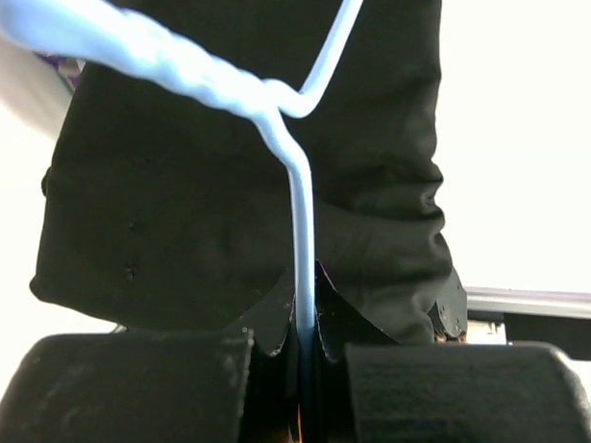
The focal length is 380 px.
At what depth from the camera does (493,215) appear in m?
0.607

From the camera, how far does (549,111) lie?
486 mm

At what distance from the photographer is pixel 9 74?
1.277ft

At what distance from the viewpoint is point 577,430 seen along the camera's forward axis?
0.093ft

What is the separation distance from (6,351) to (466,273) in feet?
2.263

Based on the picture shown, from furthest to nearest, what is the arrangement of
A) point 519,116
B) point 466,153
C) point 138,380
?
point 466,153, point 519,116, point 138,380

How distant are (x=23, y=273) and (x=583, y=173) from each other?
2.358ft

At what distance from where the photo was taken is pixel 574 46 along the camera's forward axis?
43.4cm

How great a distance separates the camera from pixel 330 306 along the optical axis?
0.096m

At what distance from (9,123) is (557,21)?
0.617 metres

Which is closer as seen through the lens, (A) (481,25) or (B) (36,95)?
(B) (36,95)

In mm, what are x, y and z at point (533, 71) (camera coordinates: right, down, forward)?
(302, -190, 464)

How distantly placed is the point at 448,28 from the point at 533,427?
0.537 metres

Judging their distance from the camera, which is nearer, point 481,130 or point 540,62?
point 540,62

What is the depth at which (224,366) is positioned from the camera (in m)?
0.033

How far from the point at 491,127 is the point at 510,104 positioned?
3.9cm

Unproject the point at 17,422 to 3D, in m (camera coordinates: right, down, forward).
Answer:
(-0.022, 0.016, 0.030)

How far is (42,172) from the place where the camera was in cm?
41.9

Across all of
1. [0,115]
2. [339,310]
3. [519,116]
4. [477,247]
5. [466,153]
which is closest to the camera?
[339,310]

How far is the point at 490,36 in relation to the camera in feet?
1.502

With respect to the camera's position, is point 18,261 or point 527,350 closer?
point 527,350

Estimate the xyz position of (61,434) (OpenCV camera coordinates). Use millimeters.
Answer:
(-18, 17, 30)

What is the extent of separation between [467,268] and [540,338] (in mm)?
168
